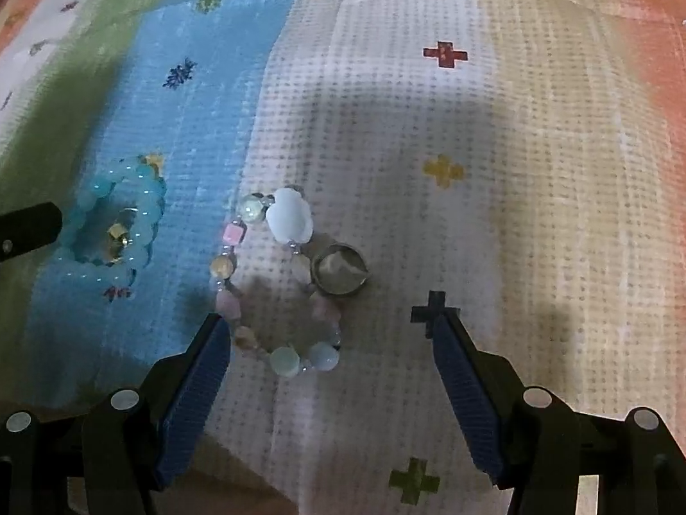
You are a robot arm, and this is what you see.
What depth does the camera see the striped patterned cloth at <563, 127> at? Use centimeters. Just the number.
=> 14.5
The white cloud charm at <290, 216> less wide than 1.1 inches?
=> Yes.
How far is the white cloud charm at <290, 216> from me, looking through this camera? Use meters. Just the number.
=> 0.151
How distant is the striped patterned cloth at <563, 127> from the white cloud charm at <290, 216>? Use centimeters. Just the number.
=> 12.0
